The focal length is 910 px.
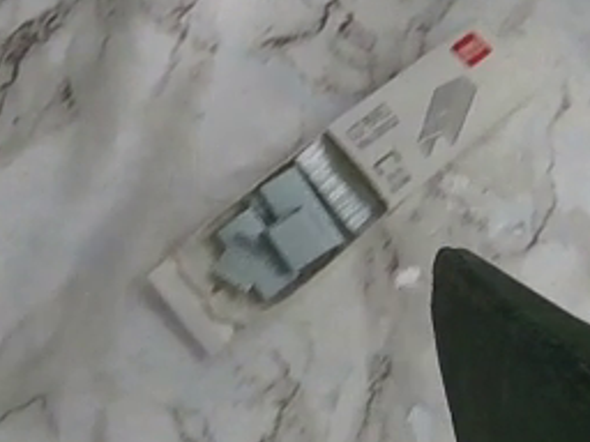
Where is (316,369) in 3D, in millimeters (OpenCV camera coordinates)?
(6, 41, 258)

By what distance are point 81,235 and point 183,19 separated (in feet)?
0.228

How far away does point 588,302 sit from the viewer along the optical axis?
0.279 metres

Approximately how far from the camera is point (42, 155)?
0.247 m

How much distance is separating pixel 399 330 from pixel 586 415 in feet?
0.576

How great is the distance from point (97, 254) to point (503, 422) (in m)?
0.155

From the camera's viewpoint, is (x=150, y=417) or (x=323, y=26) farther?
(x=323, y=26)

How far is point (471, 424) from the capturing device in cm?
13.1

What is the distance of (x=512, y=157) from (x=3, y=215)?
151mm

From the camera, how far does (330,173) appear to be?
257 millimetres

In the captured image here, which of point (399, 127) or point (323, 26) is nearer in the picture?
point (399, 127)

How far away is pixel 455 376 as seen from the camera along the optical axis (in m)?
0.140

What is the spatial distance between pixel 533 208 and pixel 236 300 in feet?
0.314

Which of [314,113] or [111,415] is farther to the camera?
[314,113]

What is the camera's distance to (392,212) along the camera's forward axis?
268mm

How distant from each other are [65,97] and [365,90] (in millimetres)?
88

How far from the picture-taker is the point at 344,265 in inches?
10.37

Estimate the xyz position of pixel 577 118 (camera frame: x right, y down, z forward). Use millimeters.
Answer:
(87, -32, 285)

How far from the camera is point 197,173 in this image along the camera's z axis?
0.256 metres

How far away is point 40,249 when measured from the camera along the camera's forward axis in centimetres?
24.5

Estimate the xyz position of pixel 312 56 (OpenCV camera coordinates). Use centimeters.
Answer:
(0.5, -4.9, 26.8)
